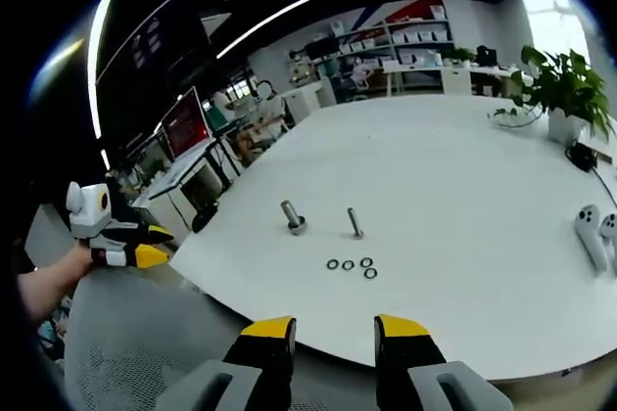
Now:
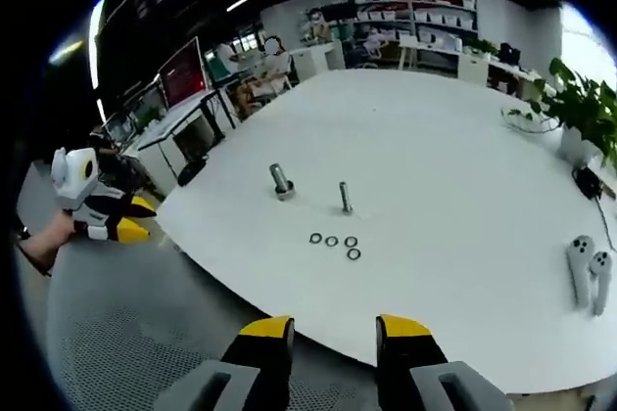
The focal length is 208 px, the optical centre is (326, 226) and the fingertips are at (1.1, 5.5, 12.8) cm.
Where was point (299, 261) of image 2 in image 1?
[318, 287]
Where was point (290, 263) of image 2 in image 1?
[310, 290]
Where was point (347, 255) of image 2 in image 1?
[364, 275]
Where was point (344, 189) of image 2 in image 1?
[352, 214]
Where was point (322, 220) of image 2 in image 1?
[336, 247]
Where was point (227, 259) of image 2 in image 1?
[249, 295]
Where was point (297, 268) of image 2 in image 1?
[317, 294]
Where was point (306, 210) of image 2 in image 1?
[319, 240]
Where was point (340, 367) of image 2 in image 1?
[360, 380]
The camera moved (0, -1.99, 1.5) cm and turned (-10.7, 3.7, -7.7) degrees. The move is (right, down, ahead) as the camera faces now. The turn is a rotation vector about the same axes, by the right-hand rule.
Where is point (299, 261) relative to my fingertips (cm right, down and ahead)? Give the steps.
Match in image 1: (318, 287)
Lens distortion: too large to triangulate
Depth: about 29.0 cm
Right of the camera: about -3.9 cm
Down from the camera: about 5.0 cm
From the fingertips = (right, down, depth) - fingertips = (-3.9, 5.0, 29.0) - (1.1, 5.5, 12.8) = (-5.0, -0.5, 16.2) cm
Is that point where the fingertips would close? no
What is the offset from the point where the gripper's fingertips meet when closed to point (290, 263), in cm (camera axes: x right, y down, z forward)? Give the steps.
Match in image 1: (310, 290)
Lens distortion: too large to triangulate
Depth: about 29.1 cm
Right of the camera: about -5.2 cm
Down from the camera: about 5.3 cm
From the fingertips = (right, down, depth) - fingertips = (-5.2, 5.3, 29.1) - (1.1, 5.5, 12.8) = (-6.3, -0.2, 16.3) cm
Is that point where the fingertips would close? no
